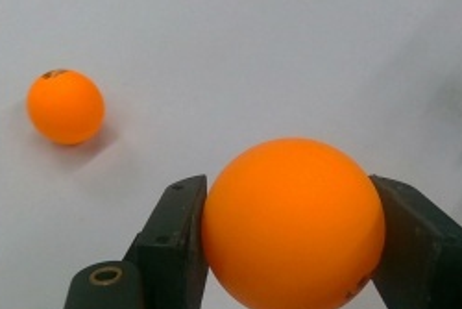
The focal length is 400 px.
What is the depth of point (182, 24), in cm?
29.4
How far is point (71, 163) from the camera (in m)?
0.231
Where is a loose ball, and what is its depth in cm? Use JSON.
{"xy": [65, 104], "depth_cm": 20.9}
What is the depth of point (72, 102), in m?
0.210
